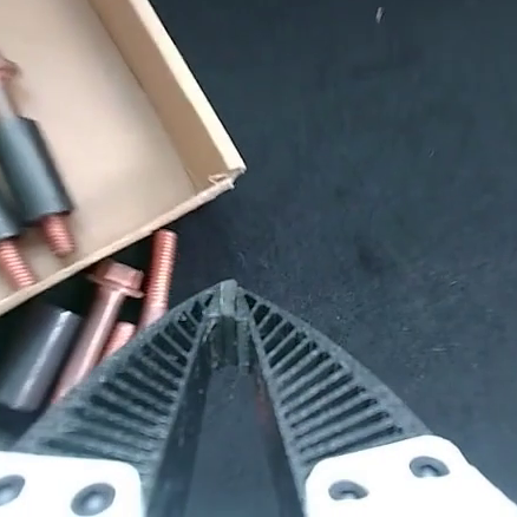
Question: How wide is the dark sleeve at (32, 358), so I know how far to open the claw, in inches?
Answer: Roughly 0.6 inches.

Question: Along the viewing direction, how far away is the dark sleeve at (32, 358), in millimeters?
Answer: 157 millimeters.

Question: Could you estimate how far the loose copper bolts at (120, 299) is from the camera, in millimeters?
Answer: About 170 millimeters.

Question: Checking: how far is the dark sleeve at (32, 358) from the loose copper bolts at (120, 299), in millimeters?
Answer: Just about 30 millimeters.

